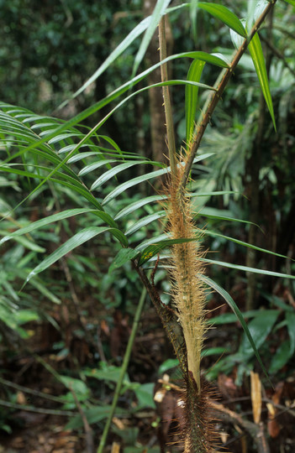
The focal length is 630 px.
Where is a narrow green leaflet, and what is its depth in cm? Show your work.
Pixel: (236, 314)
Endpoints: (201, 273), (271, 383)
Size in pixels = √((271 - 201)² + (383 - 273)²) = 130 px
Actual size ≈ 23.0 cm
Depth = focal length × actual size / size in pixels = 630 × 23.0 / 130 = 111.5 cm
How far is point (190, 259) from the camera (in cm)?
114.0
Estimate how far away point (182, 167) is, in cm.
114.9
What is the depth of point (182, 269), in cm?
114.2
